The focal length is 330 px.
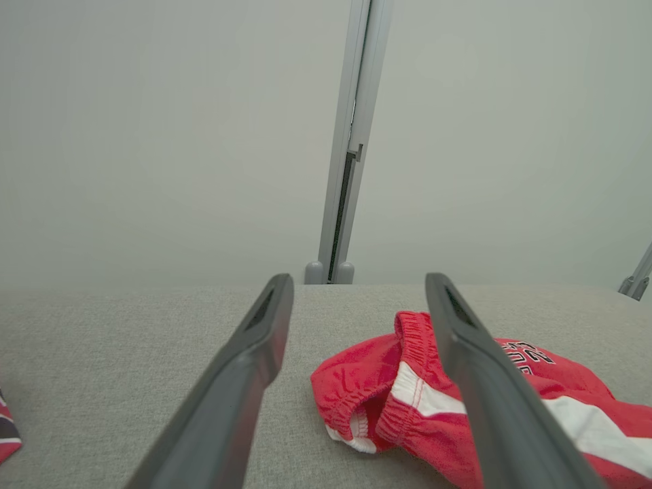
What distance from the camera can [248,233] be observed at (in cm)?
70.1

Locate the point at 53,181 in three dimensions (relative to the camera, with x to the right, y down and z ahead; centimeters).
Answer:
(-44.9, -10.4, 59.8)

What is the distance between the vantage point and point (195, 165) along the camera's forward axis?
0.629m

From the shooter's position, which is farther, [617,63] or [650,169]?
[650,169]

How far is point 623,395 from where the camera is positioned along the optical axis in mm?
289

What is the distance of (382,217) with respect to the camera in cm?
74.3

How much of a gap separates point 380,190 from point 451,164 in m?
0.171

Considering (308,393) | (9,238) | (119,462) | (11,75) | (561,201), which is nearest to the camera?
(119,462)

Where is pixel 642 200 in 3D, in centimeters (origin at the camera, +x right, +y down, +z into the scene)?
(92.4, -13.4, 86.0)

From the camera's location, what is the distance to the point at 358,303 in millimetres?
398

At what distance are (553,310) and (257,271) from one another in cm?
56.1

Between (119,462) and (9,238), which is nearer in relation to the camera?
(119,462)

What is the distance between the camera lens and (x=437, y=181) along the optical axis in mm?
729

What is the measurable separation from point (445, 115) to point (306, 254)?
16.20 inches

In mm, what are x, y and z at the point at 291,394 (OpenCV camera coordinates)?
(-26, 114, 254)

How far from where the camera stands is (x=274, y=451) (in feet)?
0.692

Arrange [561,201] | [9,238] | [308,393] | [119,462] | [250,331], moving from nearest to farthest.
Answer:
[250,331] → [119,462] → [308,393] → [9,238] → [561,201]

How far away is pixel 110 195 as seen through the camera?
2.049 ft

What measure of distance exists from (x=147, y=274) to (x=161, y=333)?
1.439 ft

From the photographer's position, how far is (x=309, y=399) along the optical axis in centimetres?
25.1

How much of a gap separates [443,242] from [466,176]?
6.53 inches

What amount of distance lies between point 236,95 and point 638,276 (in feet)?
4.228

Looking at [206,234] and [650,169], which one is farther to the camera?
[650,169]
